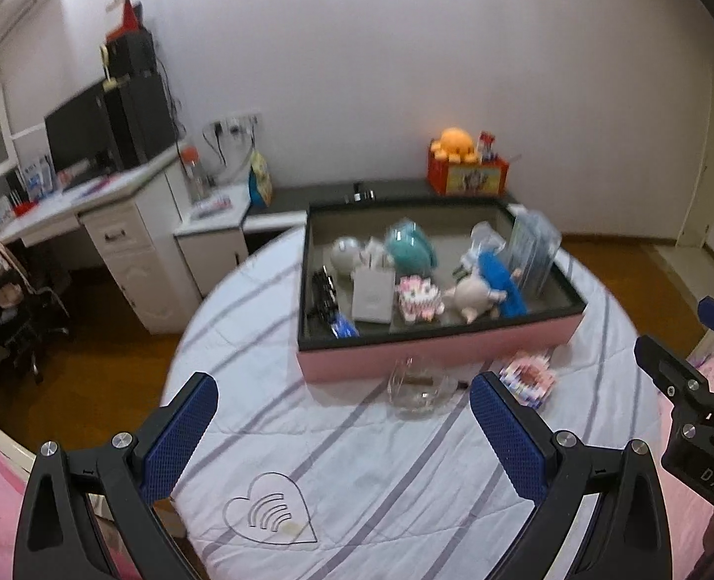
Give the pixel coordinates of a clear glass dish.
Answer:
(418, 389)

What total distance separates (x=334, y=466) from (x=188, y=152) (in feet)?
4.35

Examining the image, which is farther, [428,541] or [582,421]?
[582,421]

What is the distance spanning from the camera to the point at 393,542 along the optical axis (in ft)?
0.51

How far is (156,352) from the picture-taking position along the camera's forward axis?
3.696ft

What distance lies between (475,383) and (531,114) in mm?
1578

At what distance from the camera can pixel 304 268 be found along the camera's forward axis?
0.30 metres

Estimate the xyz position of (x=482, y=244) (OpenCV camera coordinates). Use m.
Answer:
(0.147, -0.053, 0.334)

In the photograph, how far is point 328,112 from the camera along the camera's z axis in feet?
3.72

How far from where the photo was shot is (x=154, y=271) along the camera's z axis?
3.214ft

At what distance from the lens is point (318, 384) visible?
0.26m

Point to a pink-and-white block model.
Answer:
(529, 377)

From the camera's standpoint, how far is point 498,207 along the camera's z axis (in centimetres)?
40.0

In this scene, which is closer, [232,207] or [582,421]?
[582,421]

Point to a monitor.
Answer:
(81, 134)

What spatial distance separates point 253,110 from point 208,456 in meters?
1.31

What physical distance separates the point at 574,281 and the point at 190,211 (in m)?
1.33

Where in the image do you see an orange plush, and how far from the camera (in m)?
(456, 142), 1.068 m

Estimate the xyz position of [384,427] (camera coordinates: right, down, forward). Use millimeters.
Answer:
(23, 109, 226)

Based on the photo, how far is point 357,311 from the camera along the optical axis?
0.960 ft
